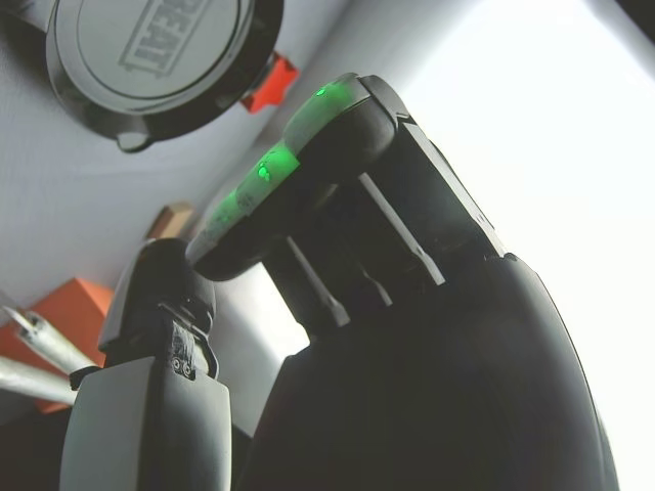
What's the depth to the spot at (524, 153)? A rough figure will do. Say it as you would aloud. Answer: Thirty-seven centimetres
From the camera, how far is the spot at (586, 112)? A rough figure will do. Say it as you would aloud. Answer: Thirty-five centimetres
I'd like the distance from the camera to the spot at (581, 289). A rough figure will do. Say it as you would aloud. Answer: Forty-two centimetres
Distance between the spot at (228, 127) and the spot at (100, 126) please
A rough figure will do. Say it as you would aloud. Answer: Sixteen centimetres
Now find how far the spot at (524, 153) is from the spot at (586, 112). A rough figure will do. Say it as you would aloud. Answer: Seven centimetres
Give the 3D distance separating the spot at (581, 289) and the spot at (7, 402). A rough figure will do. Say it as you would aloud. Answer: Seventy-two centimetres
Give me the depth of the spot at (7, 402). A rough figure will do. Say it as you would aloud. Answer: Forty centimetres
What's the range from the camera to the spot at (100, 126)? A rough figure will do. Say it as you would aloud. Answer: Twenty-two centimetres
